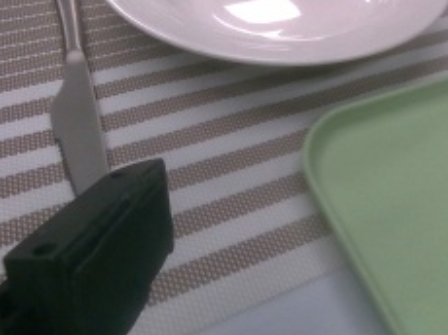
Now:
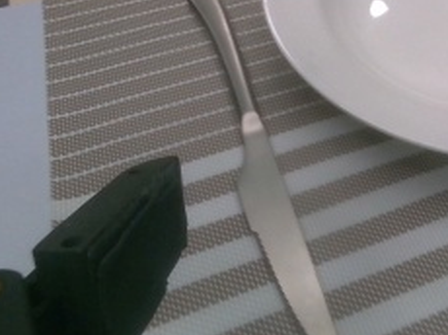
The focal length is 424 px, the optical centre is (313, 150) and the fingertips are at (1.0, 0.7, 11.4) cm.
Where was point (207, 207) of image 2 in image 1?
[18, 124]
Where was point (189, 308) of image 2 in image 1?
out of view
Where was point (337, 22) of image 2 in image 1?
out of view
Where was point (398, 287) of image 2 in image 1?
[186, 180]
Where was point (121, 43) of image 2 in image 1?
out of view
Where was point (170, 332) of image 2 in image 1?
out of view
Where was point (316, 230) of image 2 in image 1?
[120, 141]
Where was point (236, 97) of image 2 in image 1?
[66, 41]
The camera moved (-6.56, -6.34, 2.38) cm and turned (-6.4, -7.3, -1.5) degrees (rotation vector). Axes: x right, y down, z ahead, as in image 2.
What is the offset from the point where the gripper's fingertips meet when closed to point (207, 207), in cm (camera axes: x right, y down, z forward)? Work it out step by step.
In image 1: (18, 124)
Lens distortion: small
With the camera's turn undone = (18, 124) rotated by (6.4, 7.3, 1.5) degrees = (90, 73)
Disparity in y = 73 − 207 = -134 px
Pixels from centre = 73 − 150 = -77 px
Depth = (focal length × move down − pixels from centre × move ahead) / disparity = (424 × (-6.34) − (-77) × 2.38) / (-134) = (-2688.16 − (-183.26)) / (-134) = -2504.9 / (-134) = 18.7 cm
Right of the camera = (x − centre x) × depth / focal length = (207 − 313) × 18.7 / 424 = -4.7 cm
Down from the camera = (y − centre y) × depth / focal length = (207 − 150) × 18.7 / 424 = 2.5 cm
Offset = (right, down, depth) − fingertips = (-4.7, 2.5, 18.7) − (1.0, 0.7, 11.4) = (-5.7, 1.8, 7.3) cm
If I closed now, would that point be between the fingertips? no
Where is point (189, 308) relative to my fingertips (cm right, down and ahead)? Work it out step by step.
In image 1: out of view, so can't triangulate
Estimated depth ≈ 16.3 cm
Right of the camera = (x − centre x) × depth / focal length = (189 − 313) × 16.3 / 424 = -4.8 cm
Down from the camera = (y − centre y) × depth / focal length = (308 − 150) × 16.3 / 424 = 6.1 cm
Offset = (right, down, depth) − fingertips = (-4.8, 6.1, 16.3) − (1.0, 0.7, 11.4) = (-5.8, 5.4, 4.9) cm
If I closed now, would that point be between the fingertips? no
